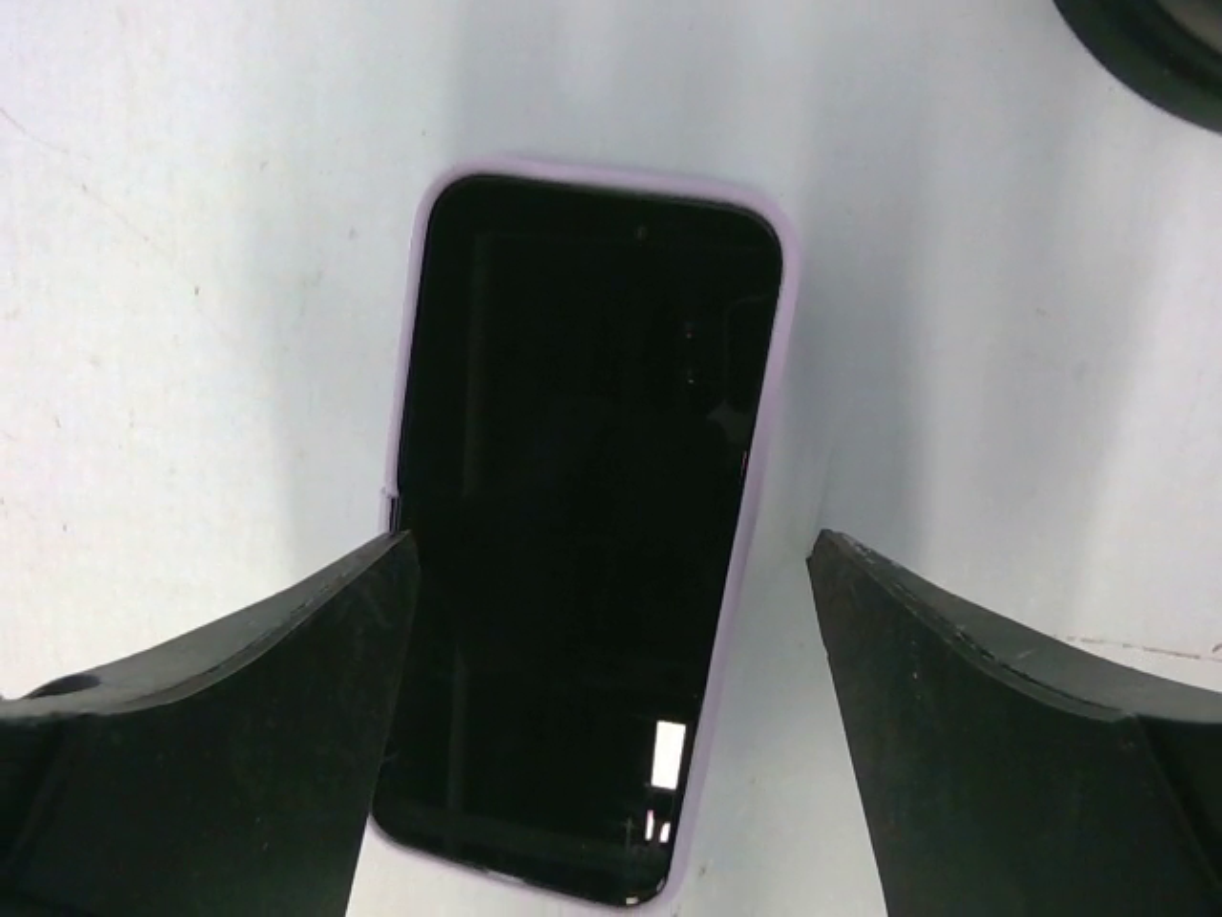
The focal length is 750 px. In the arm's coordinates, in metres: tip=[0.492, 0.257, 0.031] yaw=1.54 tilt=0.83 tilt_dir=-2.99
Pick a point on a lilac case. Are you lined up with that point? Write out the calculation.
Lilac case: pixel (737, 543)
Where the gripper would land if it went straight down: (617, 545)
Gap right in the picture ~ 0.024 m
Gap up in the picture ~ 0.001 m
Picture right, in the arm's axes = (cos(yaw), sin(yaw)) = (cos(1.54), sin(1.54)) = (0.031, 1.000)
Picture up, in the arm's axes = (-sin(yaw), cos(yaw)) = (-1.000, 0.031)
Move = gap right * picture right + gap up * picture up = 0.024 * (0.031, 1.000) + 0.001 * (-1.000, 0.031) = (0.000, 0.024) m
New position = tip + move = (0.492, 0.257) + (0.000, 0.024) = (0.492, 0.281) m
Length of the move = sqrt(0.000**2 + 0.024**2) = 0.024 m
Lined up (within 0.02 m)? 0.024 >= 0.02, so no
